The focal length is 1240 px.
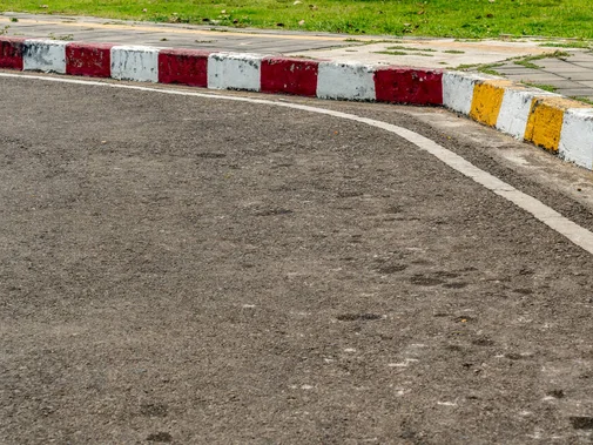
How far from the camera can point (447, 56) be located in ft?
33.9

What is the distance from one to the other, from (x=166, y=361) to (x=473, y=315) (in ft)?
3.33

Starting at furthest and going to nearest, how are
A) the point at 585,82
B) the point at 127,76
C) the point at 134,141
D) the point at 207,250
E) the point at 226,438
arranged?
the point at 127,76
the point at 585,82
the point at 134,141
the point at 207,250
the point at 226,438

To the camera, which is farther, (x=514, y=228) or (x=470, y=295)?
(x=514, y=228)

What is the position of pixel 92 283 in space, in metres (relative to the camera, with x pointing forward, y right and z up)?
(4.27, -0.70, -0.21)

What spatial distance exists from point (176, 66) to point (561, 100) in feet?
11.9

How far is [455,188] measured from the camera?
5.73m

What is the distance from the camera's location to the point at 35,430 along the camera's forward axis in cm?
305

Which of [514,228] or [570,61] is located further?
[570,61]

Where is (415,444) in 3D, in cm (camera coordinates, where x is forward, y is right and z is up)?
(297, 28, -53)

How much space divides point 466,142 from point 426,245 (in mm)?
2457

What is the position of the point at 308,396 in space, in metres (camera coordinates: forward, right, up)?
(3.26, 0.03, -0.46)

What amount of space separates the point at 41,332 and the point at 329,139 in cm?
349

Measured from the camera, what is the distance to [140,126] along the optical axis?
746 centimetres

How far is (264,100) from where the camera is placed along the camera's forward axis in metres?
8.56

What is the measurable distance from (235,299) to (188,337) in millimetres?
392

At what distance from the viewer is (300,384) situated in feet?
11.0

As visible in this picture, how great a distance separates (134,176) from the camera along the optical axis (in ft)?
19.8

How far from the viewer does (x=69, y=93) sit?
8.90 m

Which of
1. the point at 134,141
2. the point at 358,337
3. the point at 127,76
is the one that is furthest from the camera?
the point at 127,76

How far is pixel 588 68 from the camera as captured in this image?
30.5ft

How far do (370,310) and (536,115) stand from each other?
11.4 feet

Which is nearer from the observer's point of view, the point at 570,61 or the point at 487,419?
the point at 487,419
